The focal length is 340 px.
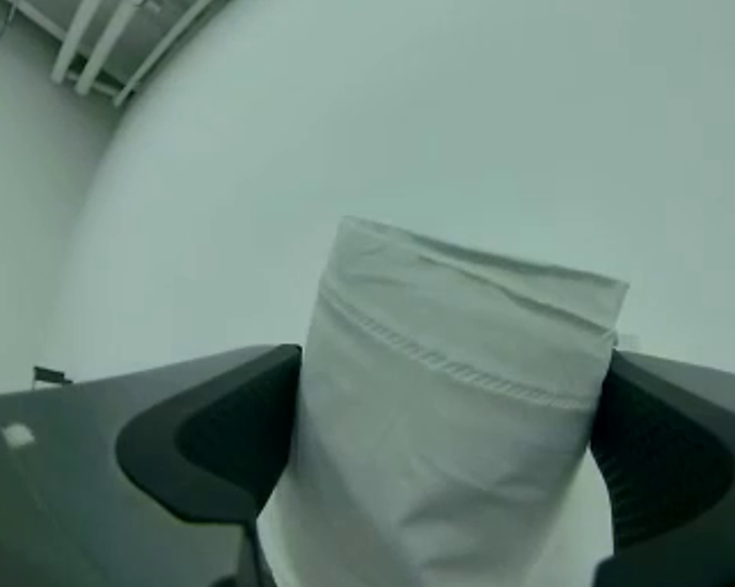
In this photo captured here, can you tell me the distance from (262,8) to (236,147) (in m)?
0.525

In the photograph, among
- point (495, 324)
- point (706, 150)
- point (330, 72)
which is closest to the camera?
point (495, 324)

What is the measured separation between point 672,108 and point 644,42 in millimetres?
63

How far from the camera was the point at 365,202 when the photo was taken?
278 millimetres

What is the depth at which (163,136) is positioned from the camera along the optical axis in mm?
806

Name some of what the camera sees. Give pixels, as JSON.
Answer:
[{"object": "roll", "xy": [447, 459]}]

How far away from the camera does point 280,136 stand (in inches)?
15.66

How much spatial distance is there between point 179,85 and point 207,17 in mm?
573

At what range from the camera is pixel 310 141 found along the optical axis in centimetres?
35.2

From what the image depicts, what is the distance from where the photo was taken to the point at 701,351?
12.1 centimetres

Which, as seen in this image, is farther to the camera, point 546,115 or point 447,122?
point 447,122

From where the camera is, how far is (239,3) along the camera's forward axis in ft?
2.851

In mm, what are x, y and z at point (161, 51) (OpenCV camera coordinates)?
(-1035, -1027, 1296)

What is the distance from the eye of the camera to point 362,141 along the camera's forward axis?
297 mm

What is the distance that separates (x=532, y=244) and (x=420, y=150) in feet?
0.400

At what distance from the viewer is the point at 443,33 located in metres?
0.262

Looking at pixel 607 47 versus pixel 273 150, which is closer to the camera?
pixel 607 47

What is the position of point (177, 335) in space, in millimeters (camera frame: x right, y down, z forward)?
(-243, 62, 449)
